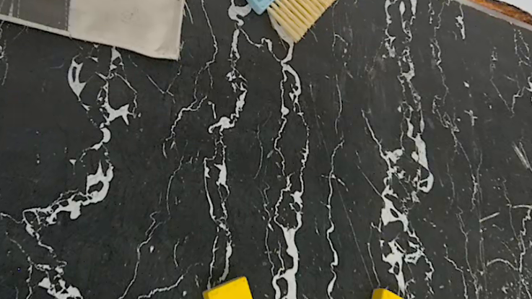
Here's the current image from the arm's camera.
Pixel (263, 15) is 0 cm above the table.
